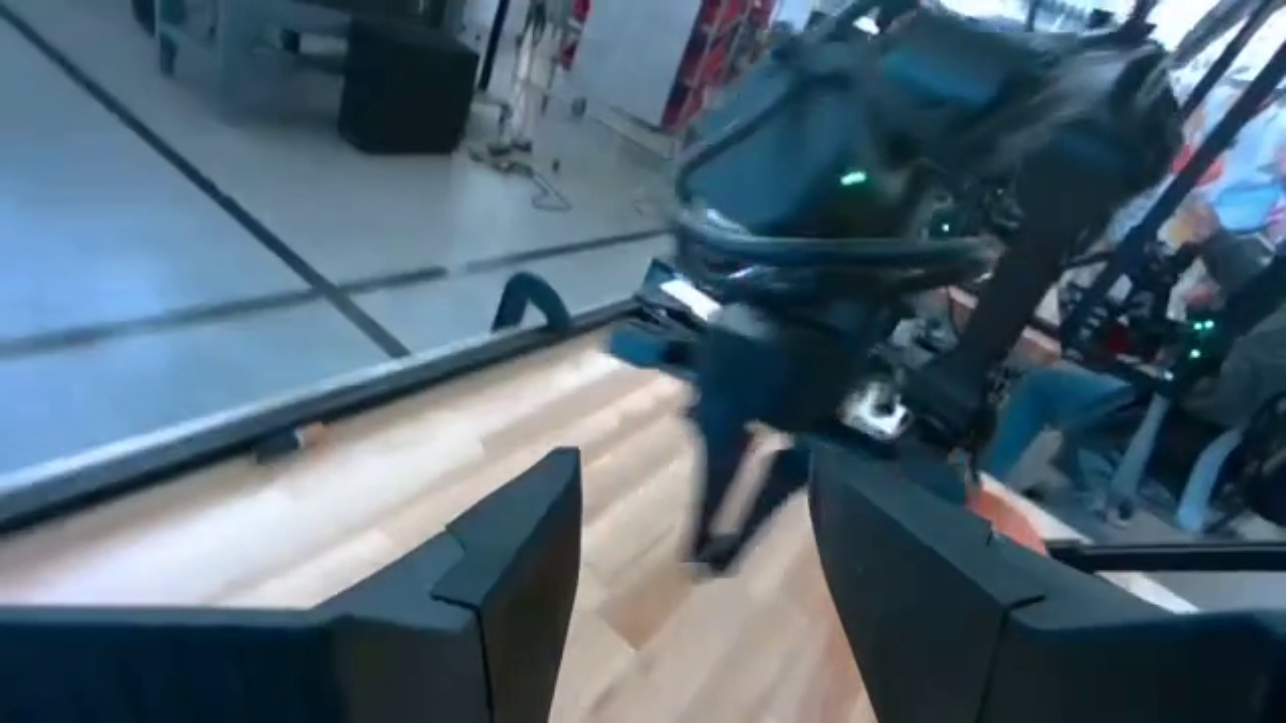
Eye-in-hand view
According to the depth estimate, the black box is 337.1cm from the camera.
